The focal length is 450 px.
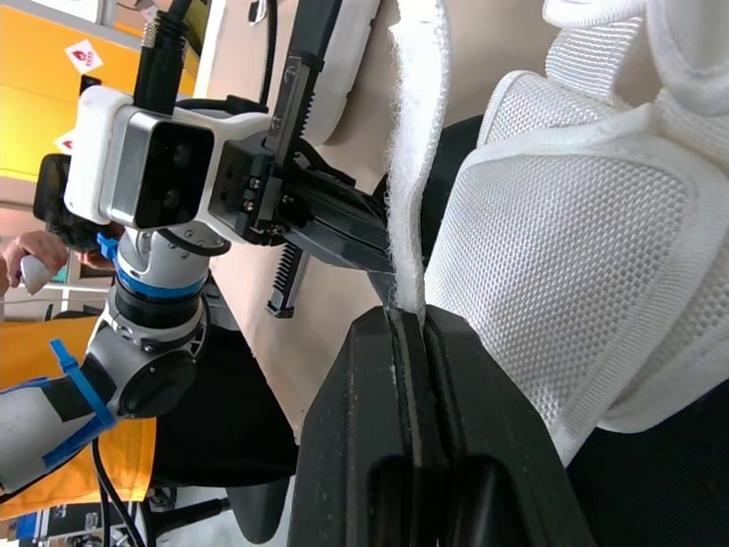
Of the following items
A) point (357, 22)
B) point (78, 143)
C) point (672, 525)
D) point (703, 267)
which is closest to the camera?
point (703, 267)

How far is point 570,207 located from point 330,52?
222 mm

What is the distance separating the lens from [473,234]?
5.86 inches

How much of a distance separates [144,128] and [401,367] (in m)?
0.135

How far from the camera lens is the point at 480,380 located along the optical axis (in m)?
0.066

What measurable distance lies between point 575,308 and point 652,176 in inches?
1.37

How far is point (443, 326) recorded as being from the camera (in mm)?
76

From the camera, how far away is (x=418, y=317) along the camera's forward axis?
8.4 cm

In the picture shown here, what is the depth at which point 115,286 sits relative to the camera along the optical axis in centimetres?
30.3

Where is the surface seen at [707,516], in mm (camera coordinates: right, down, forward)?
(91, 62, 117)

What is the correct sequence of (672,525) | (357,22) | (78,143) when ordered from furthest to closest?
(357,22) > (78,143) > (672,525)

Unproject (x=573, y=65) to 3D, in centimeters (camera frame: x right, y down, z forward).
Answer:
(7.2, -7.3, 15.0)

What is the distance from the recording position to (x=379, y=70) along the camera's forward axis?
0.289m

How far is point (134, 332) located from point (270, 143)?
200 mm

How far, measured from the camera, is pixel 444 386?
0.064 m

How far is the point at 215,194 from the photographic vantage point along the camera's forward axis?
0.624 feet

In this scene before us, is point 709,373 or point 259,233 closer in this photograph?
point 709,373

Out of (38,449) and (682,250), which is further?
(38,449)

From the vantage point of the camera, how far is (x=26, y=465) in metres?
0.290

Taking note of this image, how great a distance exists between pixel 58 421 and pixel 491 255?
31.6 centimetres

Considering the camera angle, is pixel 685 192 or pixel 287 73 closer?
pixel 685 192

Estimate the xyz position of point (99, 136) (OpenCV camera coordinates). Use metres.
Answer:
(-0.093, -0.051, 0.157)

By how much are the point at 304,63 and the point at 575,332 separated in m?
0.144
